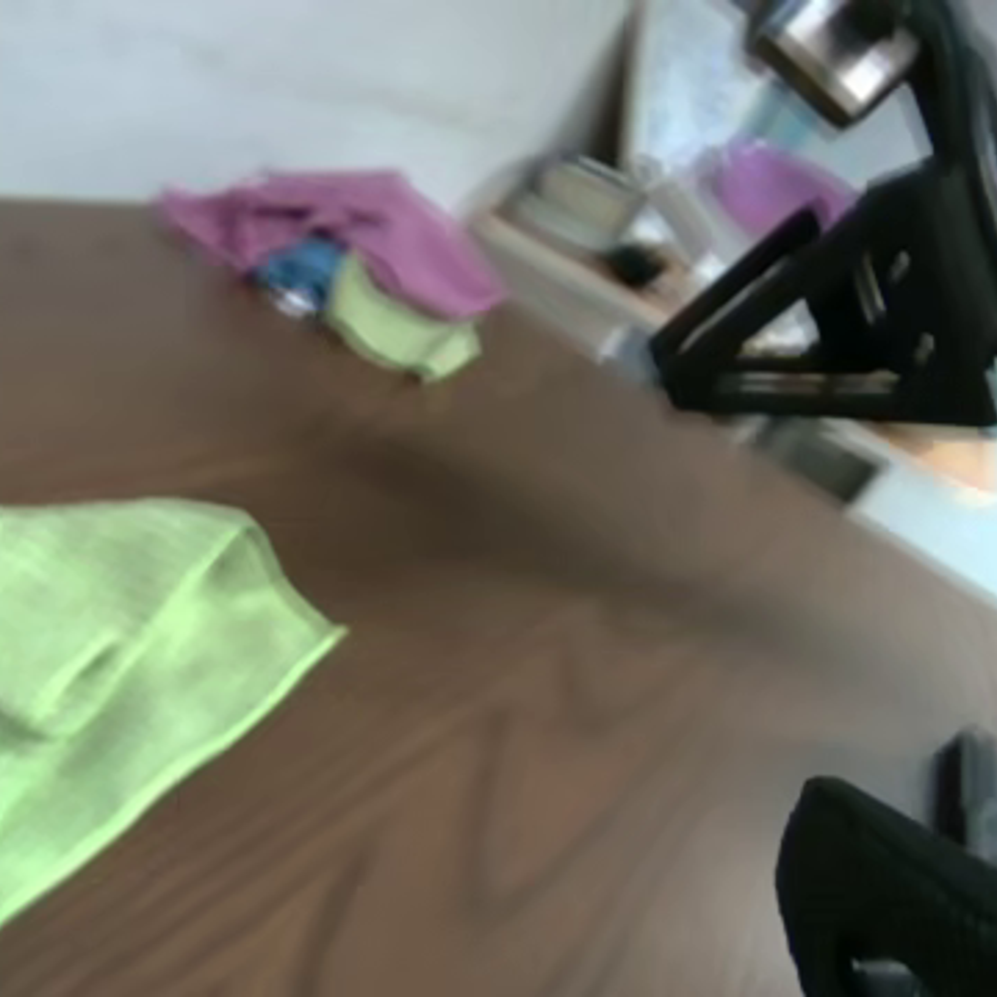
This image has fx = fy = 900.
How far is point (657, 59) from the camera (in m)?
1.380
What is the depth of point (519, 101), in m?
1.303
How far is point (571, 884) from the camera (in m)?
0.349
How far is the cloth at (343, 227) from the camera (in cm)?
82.1
